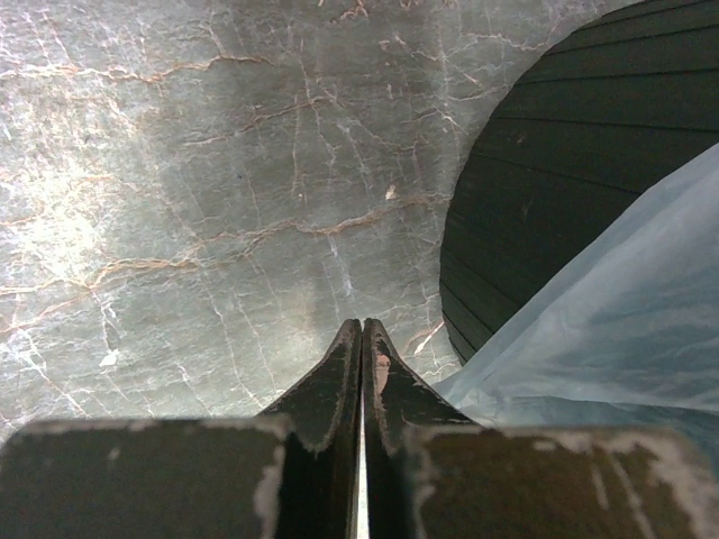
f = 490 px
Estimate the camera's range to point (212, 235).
6 inches
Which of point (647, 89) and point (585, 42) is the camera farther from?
point (585, 42)
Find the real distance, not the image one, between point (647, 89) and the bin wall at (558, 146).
1 inch
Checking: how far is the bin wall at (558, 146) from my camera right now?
5 inches
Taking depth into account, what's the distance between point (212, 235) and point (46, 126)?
2 inches
